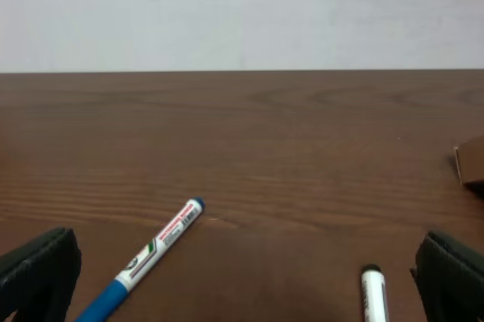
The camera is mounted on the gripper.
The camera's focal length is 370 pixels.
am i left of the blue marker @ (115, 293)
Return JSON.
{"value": false}
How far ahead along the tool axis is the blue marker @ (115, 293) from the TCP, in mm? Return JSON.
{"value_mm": 108}
